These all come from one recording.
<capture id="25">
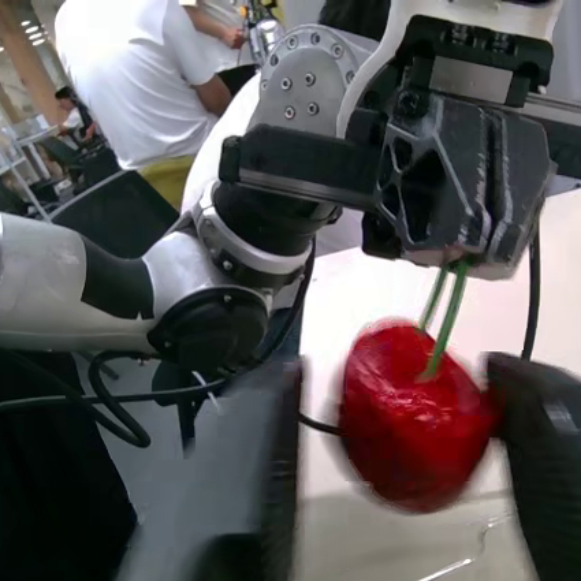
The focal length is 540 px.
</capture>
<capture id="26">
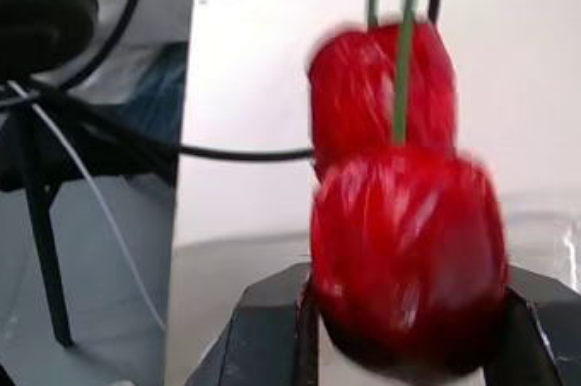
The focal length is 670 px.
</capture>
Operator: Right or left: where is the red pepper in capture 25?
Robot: right
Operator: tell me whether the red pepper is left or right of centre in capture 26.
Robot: right
